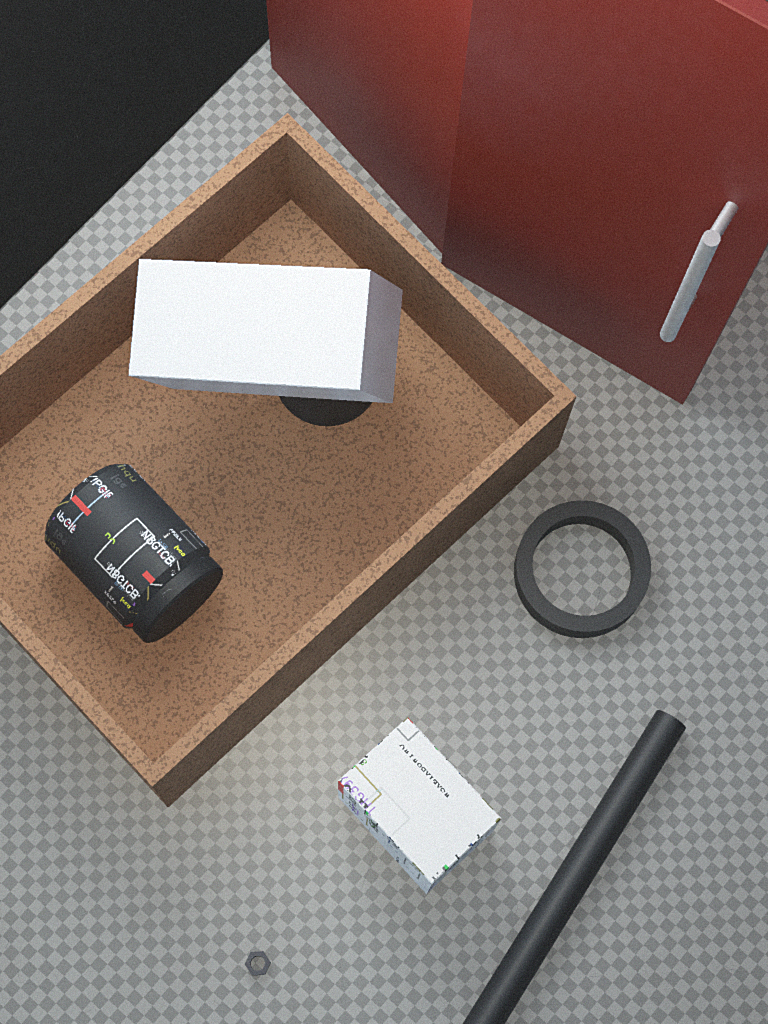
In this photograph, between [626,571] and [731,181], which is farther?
[626,571]

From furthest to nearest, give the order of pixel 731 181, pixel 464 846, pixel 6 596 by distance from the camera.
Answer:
pixel 6 596 → pixel 464 846 → pixel 731 181

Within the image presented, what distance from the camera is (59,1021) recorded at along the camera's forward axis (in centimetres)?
137.6

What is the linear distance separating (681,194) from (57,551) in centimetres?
51.6

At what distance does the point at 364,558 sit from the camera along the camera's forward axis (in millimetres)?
1466

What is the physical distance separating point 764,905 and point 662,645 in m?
0.201

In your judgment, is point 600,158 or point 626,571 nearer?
point 600,158

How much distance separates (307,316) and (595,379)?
11.87 inches

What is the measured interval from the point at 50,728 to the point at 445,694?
0.953ft

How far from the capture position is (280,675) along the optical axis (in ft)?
4.412

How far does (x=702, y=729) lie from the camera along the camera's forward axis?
1.439m

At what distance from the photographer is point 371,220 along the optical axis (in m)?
1.421

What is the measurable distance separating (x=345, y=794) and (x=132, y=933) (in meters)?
0.188

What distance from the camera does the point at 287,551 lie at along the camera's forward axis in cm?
146.6

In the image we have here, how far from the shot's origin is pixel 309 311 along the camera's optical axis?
129.9 centimetres

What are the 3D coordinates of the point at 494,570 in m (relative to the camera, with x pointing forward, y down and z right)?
(1.468, 0.044, 0.083)

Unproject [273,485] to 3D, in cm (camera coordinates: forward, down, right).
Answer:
(148.0, -2.0, -8.4)

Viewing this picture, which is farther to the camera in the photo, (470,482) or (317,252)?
(317,252)

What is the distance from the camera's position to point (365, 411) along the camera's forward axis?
58.91 inches

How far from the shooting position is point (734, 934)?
1401mm

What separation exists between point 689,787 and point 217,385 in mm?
451

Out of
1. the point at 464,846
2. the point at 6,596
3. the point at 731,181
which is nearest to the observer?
the point at 731,181

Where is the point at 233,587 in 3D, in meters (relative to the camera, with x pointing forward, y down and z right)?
(1.458, 0.056, -0.112)
